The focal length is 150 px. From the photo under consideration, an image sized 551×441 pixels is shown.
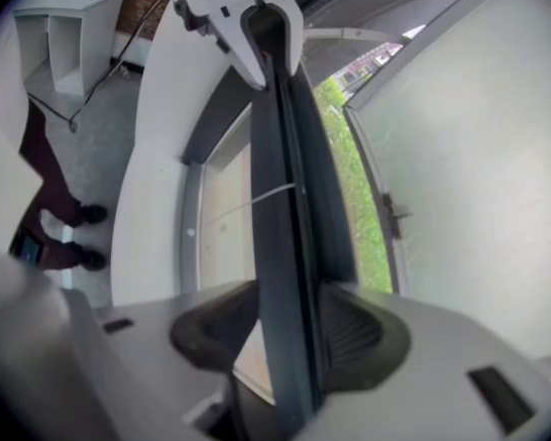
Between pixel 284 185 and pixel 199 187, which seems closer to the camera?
pixel 284 185

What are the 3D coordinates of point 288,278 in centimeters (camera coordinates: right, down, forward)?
(1.1, 5.1, 13.1)

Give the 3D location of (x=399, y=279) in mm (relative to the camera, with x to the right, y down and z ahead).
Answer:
(280, 142, 278)

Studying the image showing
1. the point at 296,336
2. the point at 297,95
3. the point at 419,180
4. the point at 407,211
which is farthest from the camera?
the point at 407,211

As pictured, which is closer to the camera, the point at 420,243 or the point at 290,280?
the point at 290,280

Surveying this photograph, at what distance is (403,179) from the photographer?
11.88 inches

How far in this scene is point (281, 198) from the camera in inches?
5.56

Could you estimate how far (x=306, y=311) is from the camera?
11.9 centimetres

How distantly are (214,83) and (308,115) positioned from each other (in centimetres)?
46.8

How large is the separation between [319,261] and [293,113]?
6.45 inches

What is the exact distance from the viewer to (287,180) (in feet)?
0.452

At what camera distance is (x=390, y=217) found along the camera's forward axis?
30.4 centimetres

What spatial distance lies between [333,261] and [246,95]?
1.767 ft

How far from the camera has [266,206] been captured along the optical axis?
0.159m

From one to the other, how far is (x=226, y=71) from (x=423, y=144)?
587 millimetres

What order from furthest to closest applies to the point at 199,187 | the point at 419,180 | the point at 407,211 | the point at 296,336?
the point at 199,187 > the point at 407,211 > the point at 419,180 > the point at 296,336

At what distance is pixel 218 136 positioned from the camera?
0.579 m

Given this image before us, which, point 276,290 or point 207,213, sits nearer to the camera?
point 276,290

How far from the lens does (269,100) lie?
17.1 centimetres

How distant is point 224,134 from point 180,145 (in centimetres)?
26.3

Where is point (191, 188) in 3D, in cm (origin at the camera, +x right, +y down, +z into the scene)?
(-42.0, -15.4, 69.8)

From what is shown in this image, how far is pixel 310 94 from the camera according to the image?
5.36 inches

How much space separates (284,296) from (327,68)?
59.0 cm
